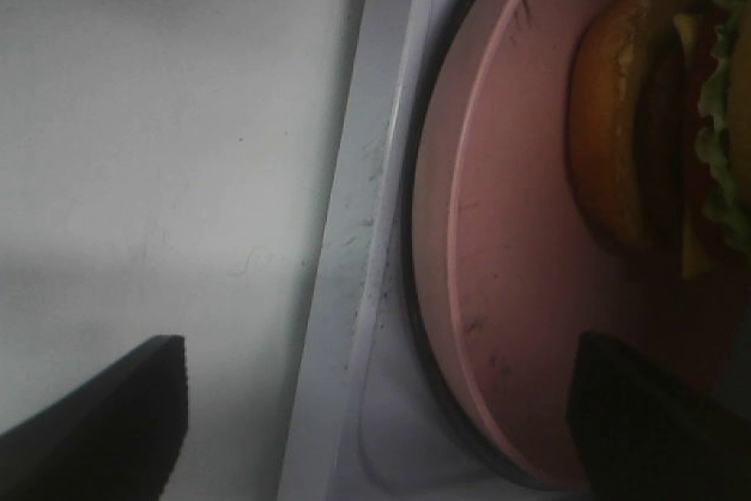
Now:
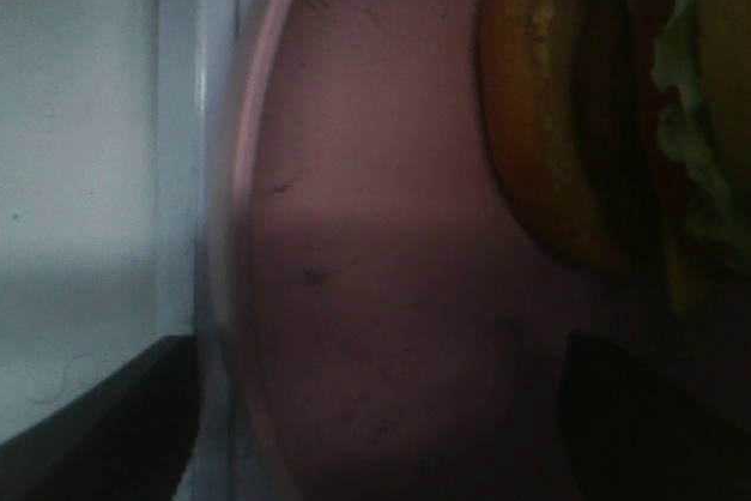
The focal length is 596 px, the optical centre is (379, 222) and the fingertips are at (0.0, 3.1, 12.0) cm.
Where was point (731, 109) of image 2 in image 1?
[743, 135]
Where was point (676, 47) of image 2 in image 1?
[714, 92]
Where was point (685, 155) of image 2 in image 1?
[710, 160]
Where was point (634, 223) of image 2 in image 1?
[661, 210]
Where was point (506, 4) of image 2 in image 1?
[601, 48]
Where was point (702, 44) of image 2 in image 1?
[730, 93]
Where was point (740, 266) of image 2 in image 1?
[732, 243]
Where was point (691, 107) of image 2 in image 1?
[719, 130]
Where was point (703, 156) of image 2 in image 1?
[721, 163]
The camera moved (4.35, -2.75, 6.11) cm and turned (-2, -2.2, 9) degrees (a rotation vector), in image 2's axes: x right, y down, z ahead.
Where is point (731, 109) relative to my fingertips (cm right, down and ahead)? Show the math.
In image 1: (743, 135)
Lens distortion: small
Without the rotation = (743, 135) rotated by (2, 2.2, -9) degrees = (757, 52)
Disparity in y = 52 − 109 = -57 px
Pixels from centre = 52 − 222 = -170 px
Depth = (focal length × move down − pixels from centre × move ahead) ÷ disparity = (596 × (-2.75) − (-170) × 6.11) ÷ (-57) = (-1639 − (-1038.7)) ÷ (-57) = -600.3 ÷ (-57) = 10.5 cm
Right of the camera = (x − centre x) × depth ÷ focal length = (731 − 379) × 10.5 ÷ 596 = 6.2 cm
Down from the camera = (y − centre y) × depth ÷ focal length = (109 − 222) × 10.5 ÷ 596 = -2.0 cm
From the fingertips = (right, down, depth) − fingertips = (6.2, -2.0, 10.5) − (0.0, 3.1, 12.0) = (6.2, -5.1, -1.5) cm
If I closed now, would that point be between the fingertips? no
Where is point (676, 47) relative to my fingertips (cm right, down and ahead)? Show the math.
In image 1: (714, 92)
Lens distortion: small
Without the rotation = (714, 92) rotated by (2, 2.2, -9) degrees = (721, 12)
Disparity in x = 721 − 676 = 45 px
Pixels from centre = 721 − 379 = 342 px
Depth = (focal length × move right − pixels from centre × move ahead) ÷ disparity = (596 × 4.35 − 342 × 6.11) ÷ 45 = (2592.6 − 2089.62) ÷ 45 = 502.98 ÷ 45 = 11.2 cm
Right of the camera = (x − centre x) × depth ÷ focal length = (676 − 379) × 11.2 ÷ 596 = 5.6 cm
Down from the camera = (y − centre y) × depth ÷ focal length = (47 − 222) × 11.2 ÷ 596 = -3.3 cm
From the fingertips = (right, down, depth) − fingertips = (5.6, -3.3, 11.2) − (0.0, 3.1, 12.0) = (5.6, -6.4, -0.8) cm
If I closed now, would that point be between the fingertips? no
